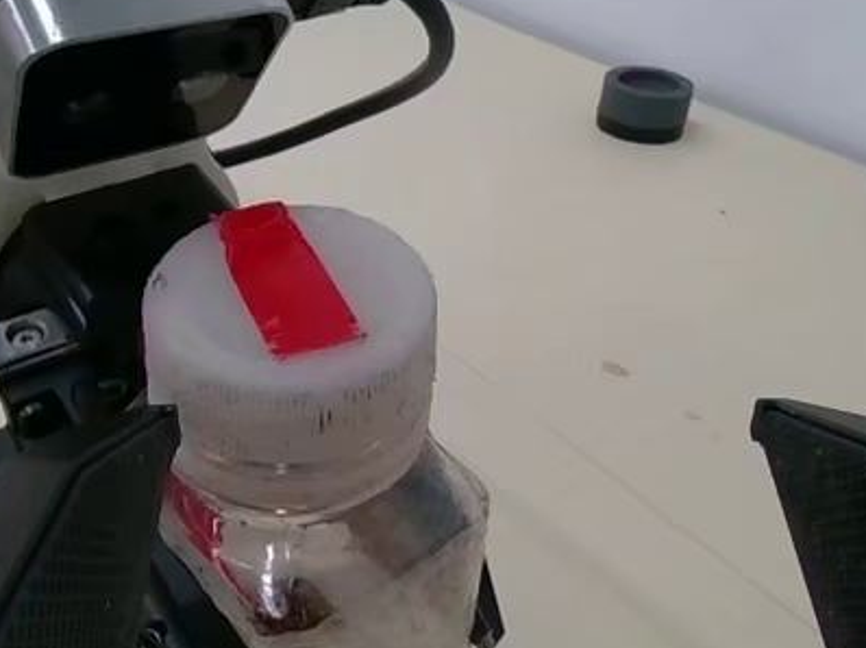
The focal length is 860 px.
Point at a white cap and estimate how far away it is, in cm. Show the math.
Location: (338, 414)
Edge pixels: (146, 358), (434, 358)
Apparent size = 434 - 146 = 288 px
True size: about 3.9 cm
Depth = focal length * true size / apparent size = 860 * 3.9 / 288 = 11.6 cm
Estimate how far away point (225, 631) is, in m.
0.133
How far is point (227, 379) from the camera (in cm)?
10.9
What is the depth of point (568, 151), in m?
0.591
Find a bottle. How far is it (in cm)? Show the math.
Location: (329, 525)
Edge pixels: (173, 548), (483, 526)
Apparent size = sqrt((483 - 173)^2 + (548 - 526)^2) = 311 px
True size: about 4.8 cm
Depth = focal length * true size / apparent size = 860 * 4.8 / 311 = 13.3 cm
